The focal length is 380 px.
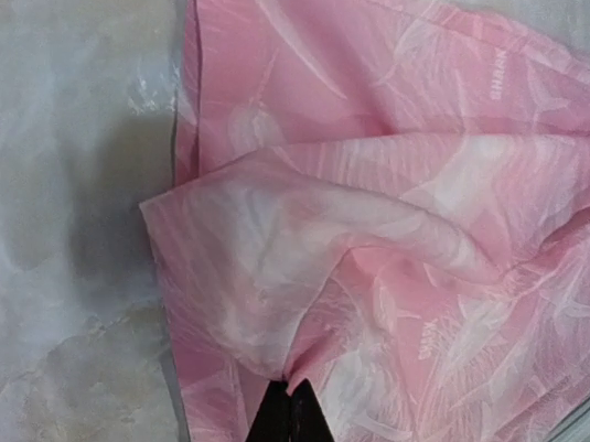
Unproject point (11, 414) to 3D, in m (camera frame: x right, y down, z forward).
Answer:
(-0.133, 0.095, 0.127)

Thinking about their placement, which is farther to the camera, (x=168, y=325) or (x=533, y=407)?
(x=533, y=407)

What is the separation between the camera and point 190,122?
12.1cm

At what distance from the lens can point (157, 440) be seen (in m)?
0.153

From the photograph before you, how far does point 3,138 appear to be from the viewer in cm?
10.2

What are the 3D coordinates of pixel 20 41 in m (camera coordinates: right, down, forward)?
(-0.095, -0.061, 0.095)

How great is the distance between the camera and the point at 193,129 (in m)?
0.122

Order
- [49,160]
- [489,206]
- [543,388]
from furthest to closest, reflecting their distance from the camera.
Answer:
[543,388], [489,206], [49,160]

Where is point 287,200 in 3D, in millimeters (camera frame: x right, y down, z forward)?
(-2, -6, 116)

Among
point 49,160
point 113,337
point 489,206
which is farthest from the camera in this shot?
point 489,206

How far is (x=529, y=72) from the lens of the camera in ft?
0.515

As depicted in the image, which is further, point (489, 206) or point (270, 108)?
point (489, 206)

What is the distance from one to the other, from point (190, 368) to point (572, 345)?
11.29 inches

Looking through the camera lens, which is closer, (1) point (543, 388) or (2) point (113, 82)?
(2) point (113, 82)

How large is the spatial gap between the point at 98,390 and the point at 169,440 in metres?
0.044

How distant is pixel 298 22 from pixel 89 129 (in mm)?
81

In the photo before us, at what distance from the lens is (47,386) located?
0.130m

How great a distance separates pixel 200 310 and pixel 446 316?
12.4 centimetres

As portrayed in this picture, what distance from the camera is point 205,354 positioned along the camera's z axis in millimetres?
142

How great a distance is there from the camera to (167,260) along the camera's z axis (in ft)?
0.405

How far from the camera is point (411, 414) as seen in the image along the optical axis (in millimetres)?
187

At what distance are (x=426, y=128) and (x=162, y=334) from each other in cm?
13.6

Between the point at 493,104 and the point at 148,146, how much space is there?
153mm
